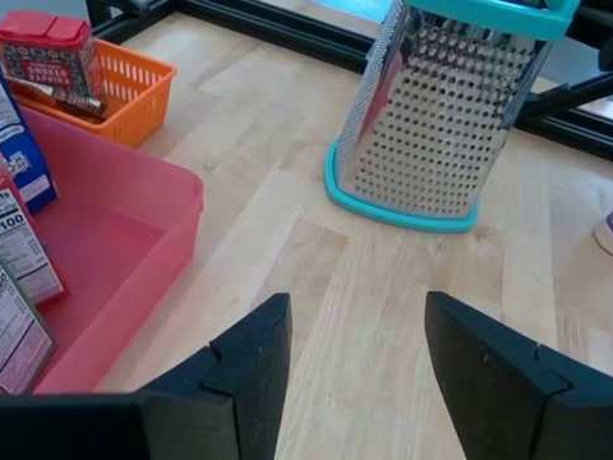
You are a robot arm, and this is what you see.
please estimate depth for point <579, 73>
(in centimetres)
78.0 centimetres from the camera.
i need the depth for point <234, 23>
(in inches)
It's about 22.5 inches away.
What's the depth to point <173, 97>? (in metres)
It's about 0.455 metres away.
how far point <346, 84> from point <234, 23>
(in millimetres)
~184 millimetres
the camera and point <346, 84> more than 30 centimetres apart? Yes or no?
Yes
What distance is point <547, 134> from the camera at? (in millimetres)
Roughly 526 millimetres from the viewpoint.
